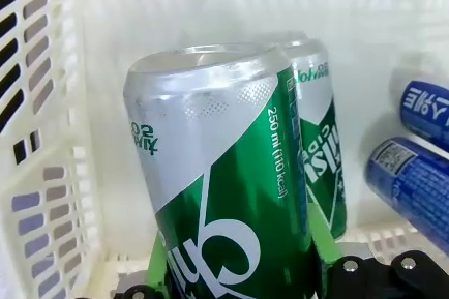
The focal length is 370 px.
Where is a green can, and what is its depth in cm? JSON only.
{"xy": [232, 206], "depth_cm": 9.9}
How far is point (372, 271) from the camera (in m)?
0.103
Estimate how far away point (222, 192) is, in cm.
9.8
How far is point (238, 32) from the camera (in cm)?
24.9
